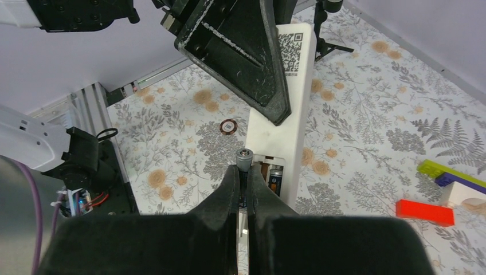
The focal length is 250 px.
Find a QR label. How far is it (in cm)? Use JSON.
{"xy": [289, 39], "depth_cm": 15.8}
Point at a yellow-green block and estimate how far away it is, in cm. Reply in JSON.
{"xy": [429, 168], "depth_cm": 42.6}
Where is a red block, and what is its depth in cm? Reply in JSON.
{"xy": [410, 209], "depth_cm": 39.8}
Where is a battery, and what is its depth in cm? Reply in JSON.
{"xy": [277, 171], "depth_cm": 15.5}
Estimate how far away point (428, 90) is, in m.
0.527
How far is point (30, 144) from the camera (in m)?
0.344
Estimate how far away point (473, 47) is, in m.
0.495
